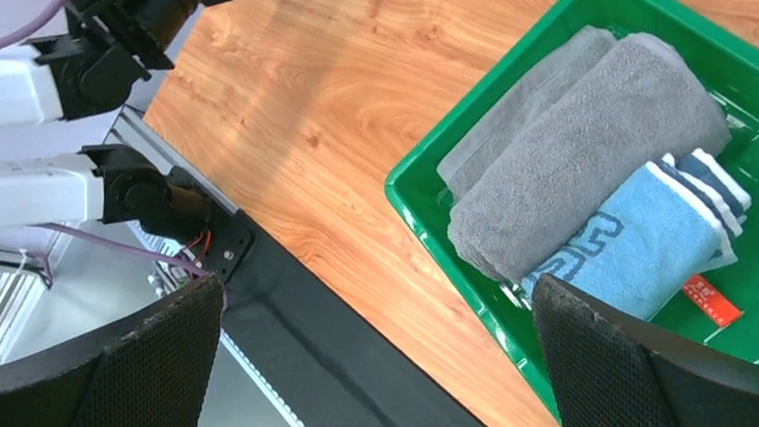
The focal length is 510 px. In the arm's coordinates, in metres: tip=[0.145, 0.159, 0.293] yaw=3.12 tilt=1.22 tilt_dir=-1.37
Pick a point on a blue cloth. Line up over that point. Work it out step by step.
Blue cloth: at (654, 235)
Going straight down, the gripper lands at: (577, 334)
Error right in the picture ≈ 0.064 m
Error up in the picture ≈ 0.051 m
Picture right, in the arm's axes = (cos(yaw), sin(yaw)) = (cos(3.12), sin(3.12)) = (-1.000, 0.022)
Picture up, in the arm's axes = (-sin(yaw), cos(yaw)) = (-0.022, -1.000)
Move = error right × picture right + error up × picture up = 0.064 × (-1.000, 0.022) + 0.051 × (-0.022, -1.000) = (-0.065, -0.050) m
Goal = tip + move = (0.145, 0.159) + (-0.065, -0.050) = (0.080, 0.109) m
Length of the move = √((-0.065)² + (-0.050)²) = 0.082 m
Lined up before moving (within 0.02 m)? 0.082 ≥ 0.02, so no
